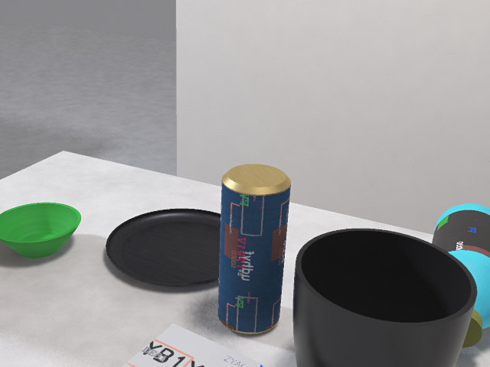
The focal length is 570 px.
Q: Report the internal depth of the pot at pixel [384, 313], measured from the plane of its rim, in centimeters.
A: 9.4 cm
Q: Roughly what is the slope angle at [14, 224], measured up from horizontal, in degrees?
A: 53 degrees
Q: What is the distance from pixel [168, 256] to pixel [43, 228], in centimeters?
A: 14.0 cm
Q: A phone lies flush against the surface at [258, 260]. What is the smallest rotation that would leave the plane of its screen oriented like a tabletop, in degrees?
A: 90 degrees
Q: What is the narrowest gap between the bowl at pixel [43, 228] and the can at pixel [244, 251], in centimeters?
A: 16.6 cm
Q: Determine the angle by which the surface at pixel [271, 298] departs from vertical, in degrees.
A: 0 degrees
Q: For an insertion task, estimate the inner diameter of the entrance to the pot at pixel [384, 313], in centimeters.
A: 11.2 cm
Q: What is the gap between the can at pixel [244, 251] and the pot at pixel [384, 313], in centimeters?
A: 2.7 cm
